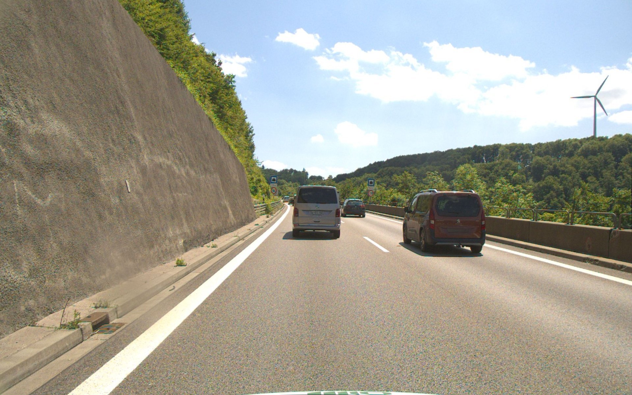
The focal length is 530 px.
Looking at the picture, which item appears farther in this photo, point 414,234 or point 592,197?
point 592,197

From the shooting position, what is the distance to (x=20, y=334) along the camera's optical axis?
5286 millimetres

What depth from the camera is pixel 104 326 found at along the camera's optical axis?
20.4ft

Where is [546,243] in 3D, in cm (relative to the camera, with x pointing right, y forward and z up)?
(742, 1749, -154)

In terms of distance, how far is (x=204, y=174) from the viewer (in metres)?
18.0

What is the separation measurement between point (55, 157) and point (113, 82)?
3.78 metres

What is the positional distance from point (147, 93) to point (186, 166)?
2.98m

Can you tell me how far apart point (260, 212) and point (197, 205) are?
20305mm

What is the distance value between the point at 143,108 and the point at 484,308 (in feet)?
28.6

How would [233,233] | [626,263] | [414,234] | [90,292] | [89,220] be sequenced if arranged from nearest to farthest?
1. [90,292]
2. [89,220]
3. [626,263]
4. [414,234]
5. [233,233]

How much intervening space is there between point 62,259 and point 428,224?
35.1 ft

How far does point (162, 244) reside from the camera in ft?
36.7

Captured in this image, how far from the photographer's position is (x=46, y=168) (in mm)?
6838

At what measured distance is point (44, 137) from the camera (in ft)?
23.1

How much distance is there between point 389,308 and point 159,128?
27.5ft

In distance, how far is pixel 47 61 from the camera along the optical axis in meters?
7.79

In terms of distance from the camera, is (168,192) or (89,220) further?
(168,192)

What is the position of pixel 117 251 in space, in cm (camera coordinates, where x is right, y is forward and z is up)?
(-328, 856, -88)

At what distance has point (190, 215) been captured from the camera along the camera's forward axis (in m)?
14.4

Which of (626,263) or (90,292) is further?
(626,263)

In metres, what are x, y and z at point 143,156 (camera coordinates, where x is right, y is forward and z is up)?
(-3.83, 11.45, 0.78)

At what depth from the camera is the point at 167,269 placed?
10187 millimetres

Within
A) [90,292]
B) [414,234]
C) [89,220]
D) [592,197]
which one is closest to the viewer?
[90,292]
